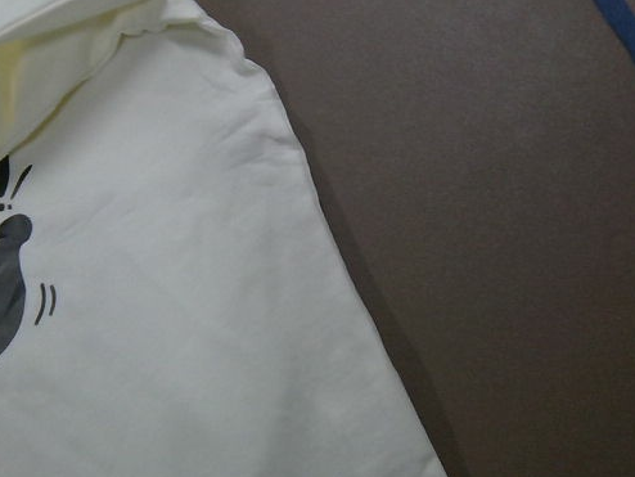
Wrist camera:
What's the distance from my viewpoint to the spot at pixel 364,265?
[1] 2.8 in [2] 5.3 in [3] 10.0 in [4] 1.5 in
3
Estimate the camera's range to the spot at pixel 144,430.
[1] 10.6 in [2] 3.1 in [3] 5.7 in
1
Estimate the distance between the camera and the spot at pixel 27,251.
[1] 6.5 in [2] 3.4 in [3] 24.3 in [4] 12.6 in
4
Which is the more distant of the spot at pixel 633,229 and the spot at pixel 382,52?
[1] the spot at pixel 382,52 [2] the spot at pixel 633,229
1
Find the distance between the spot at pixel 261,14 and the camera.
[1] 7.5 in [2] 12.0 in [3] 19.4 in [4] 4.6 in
2
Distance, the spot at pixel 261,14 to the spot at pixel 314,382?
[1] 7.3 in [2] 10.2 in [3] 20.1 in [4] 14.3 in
1
